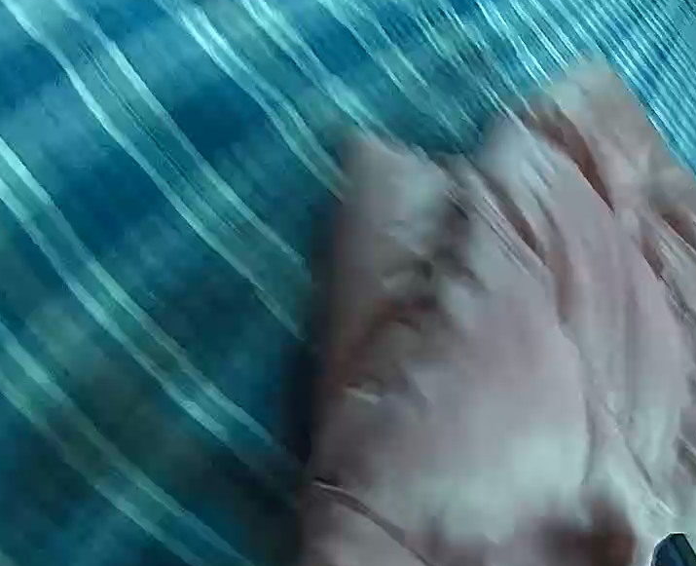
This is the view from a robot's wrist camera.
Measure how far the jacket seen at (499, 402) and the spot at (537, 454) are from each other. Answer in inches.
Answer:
0.6 in.
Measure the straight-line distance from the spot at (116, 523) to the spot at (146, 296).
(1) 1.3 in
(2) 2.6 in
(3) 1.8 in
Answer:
3
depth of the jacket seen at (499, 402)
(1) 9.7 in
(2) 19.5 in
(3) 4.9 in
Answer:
3
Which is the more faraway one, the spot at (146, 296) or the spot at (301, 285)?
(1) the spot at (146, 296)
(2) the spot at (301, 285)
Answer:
2
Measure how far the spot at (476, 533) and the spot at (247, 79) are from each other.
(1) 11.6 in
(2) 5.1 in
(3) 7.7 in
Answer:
2
